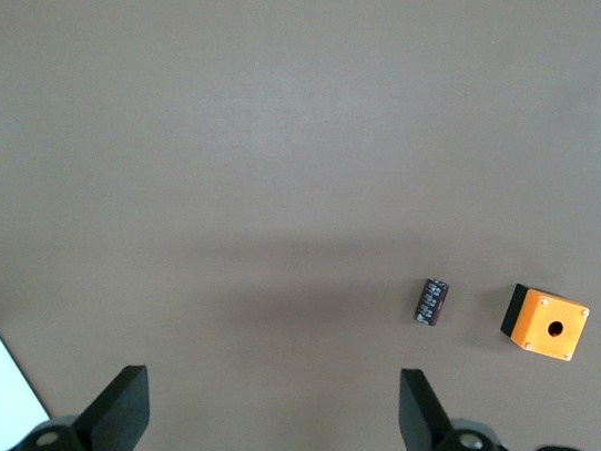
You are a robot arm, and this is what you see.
I need to know which of the surface at column 349, row 403 and the surface at column 91, row 422 is farther from the camera. the surface at column 349, row 403
How distant is the surface at column 349, row 403 from the surface at column 193, row 81? Report lengths in centimeters. about 51.7 cm
Camera distance of the surface at column 279, row 237? Report lengths in centimeters. about 60.9 cm
